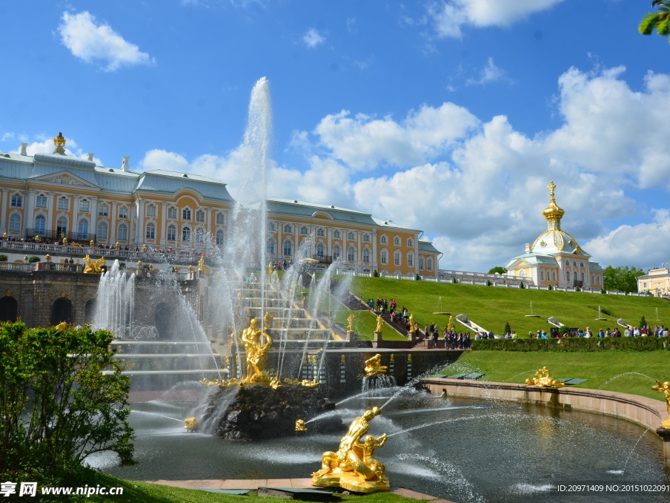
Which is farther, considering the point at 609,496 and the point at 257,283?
the point at 257,283

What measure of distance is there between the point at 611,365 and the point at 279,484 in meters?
18.3

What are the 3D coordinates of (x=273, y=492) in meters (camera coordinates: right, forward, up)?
(-0.94, 8.57, -3.71)

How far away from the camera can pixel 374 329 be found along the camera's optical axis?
119 feet

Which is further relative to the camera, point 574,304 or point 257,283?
point 574,304

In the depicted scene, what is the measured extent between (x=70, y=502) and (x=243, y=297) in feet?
96.9

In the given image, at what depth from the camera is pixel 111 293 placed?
35828 mm

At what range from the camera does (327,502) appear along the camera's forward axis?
8.17m

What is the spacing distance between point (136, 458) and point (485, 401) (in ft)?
46.9

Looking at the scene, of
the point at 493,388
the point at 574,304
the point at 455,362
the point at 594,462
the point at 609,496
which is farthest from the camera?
the point at 574,304

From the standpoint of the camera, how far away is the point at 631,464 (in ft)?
38.1

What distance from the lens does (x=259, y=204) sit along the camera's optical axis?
77.3 ft

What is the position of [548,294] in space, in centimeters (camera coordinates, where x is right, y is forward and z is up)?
(2397, 6181, -480)

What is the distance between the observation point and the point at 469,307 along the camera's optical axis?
4780cm

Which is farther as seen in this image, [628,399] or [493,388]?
[493,388]

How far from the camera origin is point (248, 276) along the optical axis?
151 feet

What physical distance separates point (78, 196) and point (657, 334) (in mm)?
56469

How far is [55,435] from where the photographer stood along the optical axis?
21.6 feet

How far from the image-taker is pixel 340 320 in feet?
123

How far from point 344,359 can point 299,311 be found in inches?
445

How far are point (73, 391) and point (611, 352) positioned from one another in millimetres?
23847

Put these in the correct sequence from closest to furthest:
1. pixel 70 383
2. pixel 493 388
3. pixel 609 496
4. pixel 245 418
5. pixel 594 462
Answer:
pixel 70 383, pixel 609 496, pixel 594 462, pixel 245 418, pixel 493 388

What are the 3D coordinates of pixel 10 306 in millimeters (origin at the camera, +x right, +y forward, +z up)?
(-19805, 34157, -3370)
